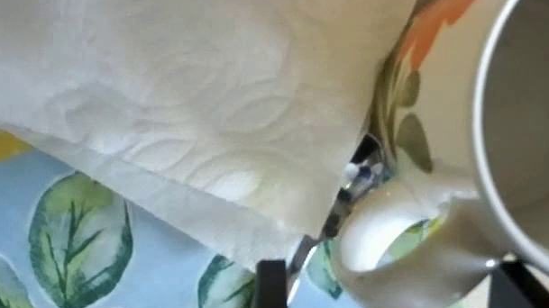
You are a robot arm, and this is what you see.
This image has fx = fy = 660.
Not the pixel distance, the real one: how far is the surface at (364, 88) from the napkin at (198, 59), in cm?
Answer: That's roughly 5.6 cm.
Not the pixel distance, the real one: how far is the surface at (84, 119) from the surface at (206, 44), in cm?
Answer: That's roughly 4.8 cm.
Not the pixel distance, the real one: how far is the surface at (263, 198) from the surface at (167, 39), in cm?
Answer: That's roughly 6.2 cm.
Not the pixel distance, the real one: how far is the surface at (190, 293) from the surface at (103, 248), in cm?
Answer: That's roughly 3.6 cm.
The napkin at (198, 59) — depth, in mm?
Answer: 218 mm.
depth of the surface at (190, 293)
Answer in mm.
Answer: 240 mm.
